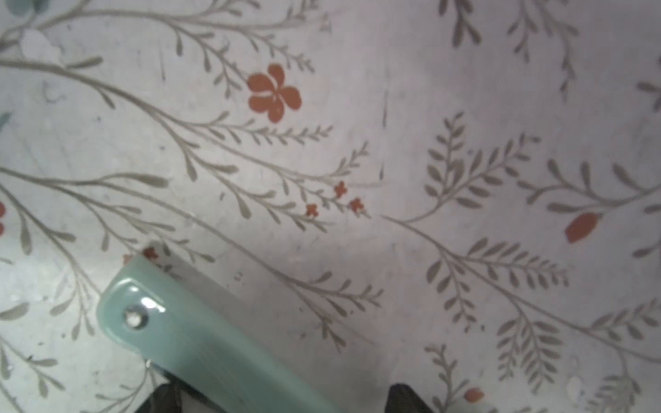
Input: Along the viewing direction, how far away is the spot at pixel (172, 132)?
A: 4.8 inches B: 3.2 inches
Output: B
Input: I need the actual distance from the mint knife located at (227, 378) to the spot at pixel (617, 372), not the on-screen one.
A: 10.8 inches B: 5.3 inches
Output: B
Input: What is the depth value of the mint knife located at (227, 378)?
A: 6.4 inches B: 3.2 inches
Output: B
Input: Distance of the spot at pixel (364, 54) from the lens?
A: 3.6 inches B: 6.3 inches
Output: A
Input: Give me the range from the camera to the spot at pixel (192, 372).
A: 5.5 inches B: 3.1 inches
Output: B
